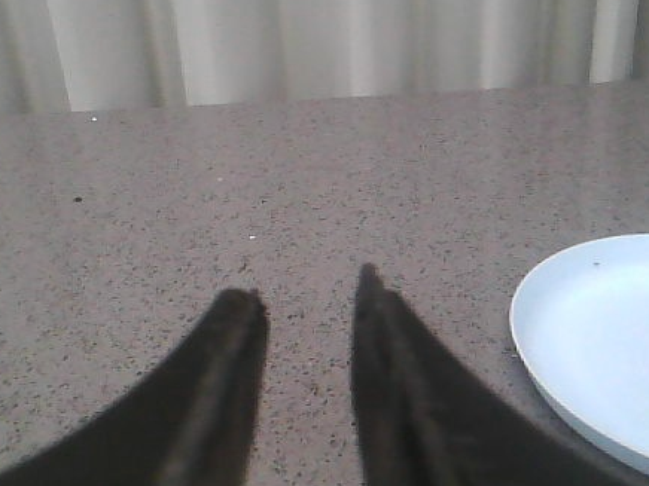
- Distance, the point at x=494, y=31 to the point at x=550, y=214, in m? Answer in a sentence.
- A string stretched from the point at x=494, y=31 to the point at x=550, y=214 would measure 0.27 metres.
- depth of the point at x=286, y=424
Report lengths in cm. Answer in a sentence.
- The estimated depth of the point at x=286, y=424 from the camera is 36 centimetres.
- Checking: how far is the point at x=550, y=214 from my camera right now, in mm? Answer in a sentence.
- The depth of the point at x=550, y=214 is 508 millimetres.
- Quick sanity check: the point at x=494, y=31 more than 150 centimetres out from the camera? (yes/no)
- No
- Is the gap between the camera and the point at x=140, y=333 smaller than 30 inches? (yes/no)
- Yes
